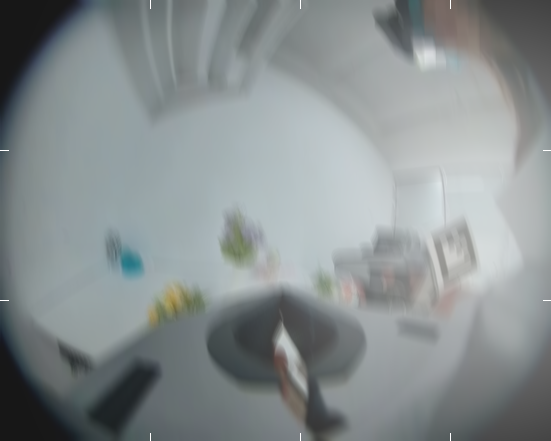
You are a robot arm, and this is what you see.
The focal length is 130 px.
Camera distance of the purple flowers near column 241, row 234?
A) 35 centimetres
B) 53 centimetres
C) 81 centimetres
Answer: A)
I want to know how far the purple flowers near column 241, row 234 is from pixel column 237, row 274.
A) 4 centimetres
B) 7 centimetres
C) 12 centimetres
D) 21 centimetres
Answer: C)
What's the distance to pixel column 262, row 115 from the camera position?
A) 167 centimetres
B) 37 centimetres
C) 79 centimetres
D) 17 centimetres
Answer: C)
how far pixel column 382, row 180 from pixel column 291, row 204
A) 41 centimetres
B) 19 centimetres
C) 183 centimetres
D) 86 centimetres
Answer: C)
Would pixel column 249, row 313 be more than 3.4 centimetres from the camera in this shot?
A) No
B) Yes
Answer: B)
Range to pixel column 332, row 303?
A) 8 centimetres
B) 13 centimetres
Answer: A)
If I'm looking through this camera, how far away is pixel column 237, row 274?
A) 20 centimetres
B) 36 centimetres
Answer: B)
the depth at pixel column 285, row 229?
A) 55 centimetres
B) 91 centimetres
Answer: B)
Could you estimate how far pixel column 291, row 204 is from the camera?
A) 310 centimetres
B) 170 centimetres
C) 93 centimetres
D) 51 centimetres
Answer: C)
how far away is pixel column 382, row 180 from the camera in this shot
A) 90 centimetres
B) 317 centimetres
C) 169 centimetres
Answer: C)
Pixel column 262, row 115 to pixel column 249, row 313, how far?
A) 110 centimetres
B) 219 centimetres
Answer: A)
